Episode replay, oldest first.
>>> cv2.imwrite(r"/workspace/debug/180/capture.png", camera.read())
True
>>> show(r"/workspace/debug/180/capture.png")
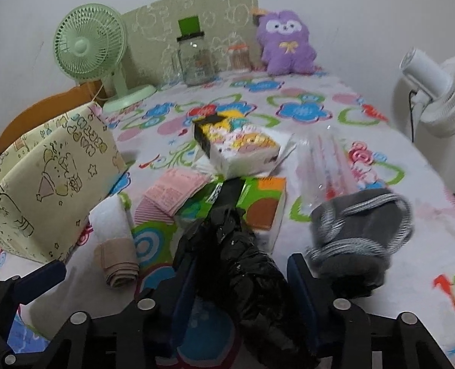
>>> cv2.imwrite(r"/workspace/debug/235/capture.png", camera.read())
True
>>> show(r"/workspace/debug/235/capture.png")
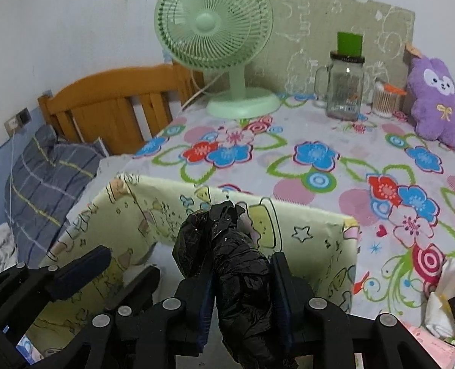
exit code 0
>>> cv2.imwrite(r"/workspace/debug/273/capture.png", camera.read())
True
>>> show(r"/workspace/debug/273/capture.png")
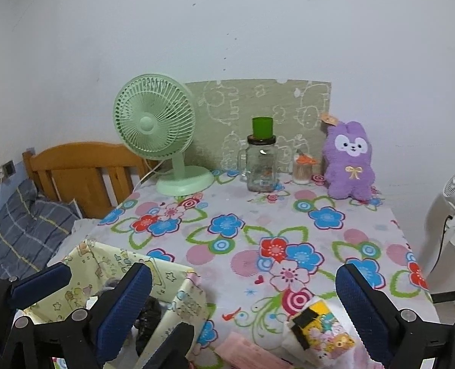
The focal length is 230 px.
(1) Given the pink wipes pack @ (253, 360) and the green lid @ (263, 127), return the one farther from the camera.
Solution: the green lid
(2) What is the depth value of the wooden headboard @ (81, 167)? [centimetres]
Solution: 87.7 centimetres
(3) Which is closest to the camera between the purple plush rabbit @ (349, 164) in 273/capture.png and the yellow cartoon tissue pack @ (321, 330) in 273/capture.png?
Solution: the yellow cartoon tissue pack
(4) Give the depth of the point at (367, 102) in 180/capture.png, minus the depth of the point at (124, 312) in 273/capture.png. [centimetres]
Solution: 24.9 centimetres
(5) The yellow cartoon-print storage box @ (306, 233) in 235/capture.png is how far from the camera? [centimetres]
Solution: 14.3 centimetres
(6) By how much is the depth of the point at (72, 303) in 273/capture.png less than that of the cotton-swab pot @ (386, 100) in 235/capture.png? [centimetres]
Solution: 16.1 centimetres
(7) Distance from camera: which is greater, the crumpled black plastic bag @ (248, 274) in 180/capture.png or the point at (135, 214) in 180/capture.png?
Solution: the point at (135, 214) in 180/capture.png
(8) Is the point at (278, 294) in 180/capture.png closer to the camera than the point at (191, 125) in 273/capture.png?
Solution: yes
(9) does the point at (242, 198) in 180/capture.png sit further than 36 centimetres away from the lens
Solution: no
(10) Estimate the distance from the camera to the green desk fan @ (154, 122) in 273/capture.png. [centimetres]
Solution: 49.2 centimetres
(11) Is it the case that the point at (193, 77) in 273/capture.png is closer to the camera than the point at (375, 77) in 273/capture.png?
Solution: no
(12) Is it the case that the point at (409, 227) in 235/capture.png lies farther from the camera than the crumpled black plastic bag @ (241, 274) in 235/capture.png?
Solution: yes
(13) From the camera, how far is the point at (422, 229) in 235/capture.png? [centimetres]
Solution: 20.9 centimetres
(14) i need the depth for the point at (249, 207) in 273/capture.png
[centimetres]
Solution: 53.8 centimetres
